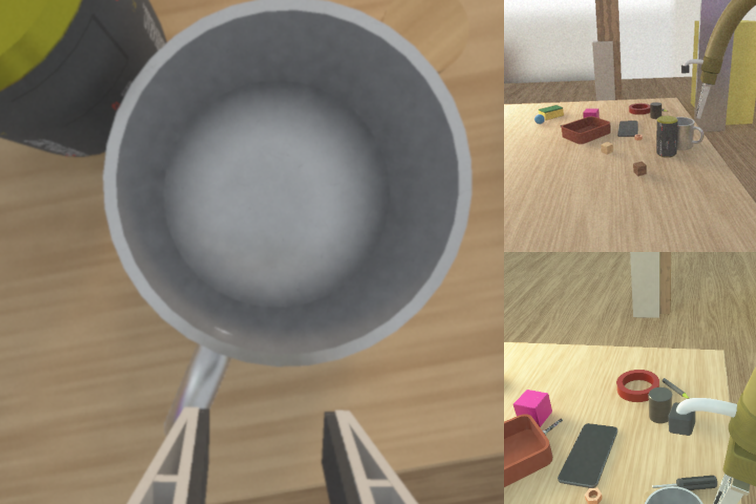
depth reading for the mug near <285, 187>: 24.6 centimeters.
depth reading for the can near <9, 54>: 12.9 centimeters.
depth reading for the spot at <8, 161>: 25.1 centimeters.
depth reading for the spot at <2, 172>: 25.1 centimeters.
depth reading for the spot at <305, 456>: 25.6 centimeters.
